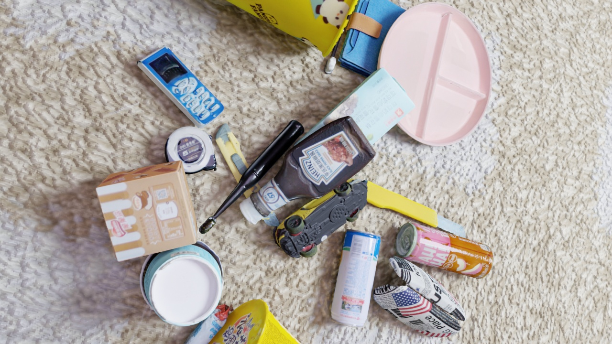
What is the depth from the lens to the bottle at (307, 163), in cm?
59.9
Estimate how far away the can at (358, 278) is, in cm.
64.2
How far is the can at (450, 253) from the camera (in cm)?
68.8
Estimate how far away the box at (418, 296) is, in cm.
65.7
